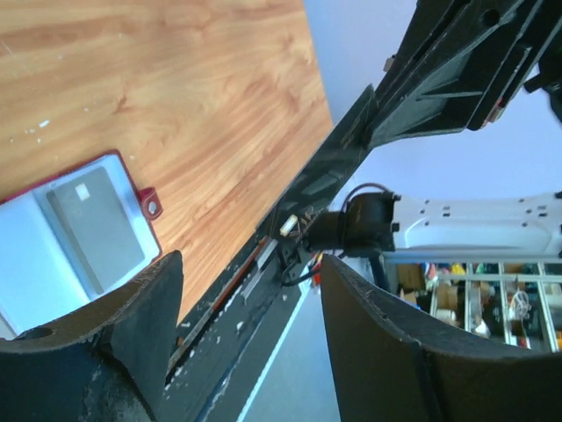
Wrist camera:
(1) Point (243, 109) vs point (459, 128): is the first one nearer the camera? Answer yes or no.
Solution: No
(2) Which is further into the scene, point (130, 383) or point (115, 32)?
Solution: Point (115, 32) is further.
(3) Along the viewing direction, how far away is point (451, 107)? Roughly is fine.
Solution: The depth is 230 millimeters.
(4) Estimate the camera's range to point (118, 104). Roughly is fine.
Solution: I'd estimate 315 millimeters.
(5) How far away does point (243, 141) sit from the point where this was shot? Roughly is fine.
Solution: Approximately 485 millimeters.
